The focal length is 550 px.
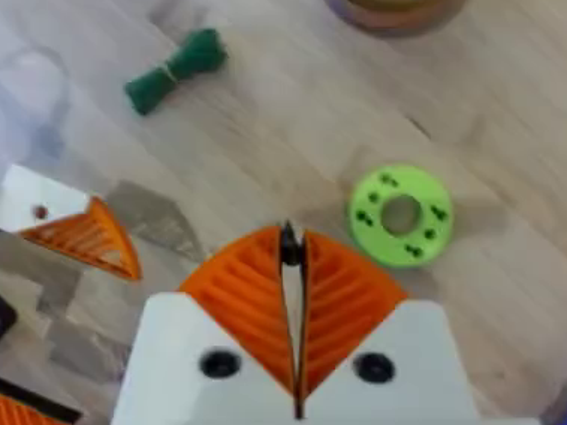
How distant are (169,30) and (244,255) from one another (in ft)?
1.293

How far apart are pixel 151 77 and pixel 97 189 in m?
0.117

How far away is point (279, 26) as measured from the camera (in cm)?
49.1

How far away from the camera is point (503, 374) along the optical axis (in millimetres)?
502

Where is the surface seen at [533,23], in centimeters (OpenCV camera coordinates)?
(22.0, -16.7, 48.2)

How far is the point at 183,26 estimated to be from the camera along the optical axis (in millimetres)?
495

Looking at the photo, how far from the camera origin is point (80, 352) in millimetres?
519

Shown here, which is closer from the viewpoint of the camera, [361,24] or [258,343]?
[258,343]

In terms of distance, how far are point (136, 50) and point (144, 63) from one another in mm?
14

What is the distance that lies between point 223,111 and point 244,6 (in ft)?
0.313

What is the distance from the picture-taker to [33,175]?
13.19 inches

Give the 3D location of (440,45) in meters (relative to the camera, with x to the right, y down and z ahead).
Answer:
(0.139, -0.148, 0.486)

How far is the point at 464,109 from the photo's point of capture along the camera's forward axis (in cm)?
48.9

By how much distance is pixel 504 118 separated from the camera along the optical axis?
0.488m

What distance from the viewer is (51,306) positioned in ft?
1.697

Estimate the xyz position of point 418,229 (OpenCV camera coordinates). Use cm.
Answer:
(11.7, 1.5, 47.7)

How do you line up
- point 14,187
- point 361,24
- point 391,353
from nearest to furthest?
point 391,353
point 14,187
point 361,24

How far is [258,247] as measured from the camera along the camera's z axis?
6.32 inches

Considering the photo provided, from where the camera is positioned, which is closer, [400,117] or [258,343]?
[258,343]

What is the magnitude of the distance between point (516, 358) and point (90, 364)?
0.397m

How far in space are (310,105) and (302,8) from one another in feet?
0.284

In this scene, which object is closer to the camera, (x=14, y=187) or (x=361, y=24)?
(x=14, y=187)

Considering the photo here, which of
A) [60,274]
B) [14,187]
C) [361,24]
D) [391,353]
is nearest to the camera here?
[391,353]
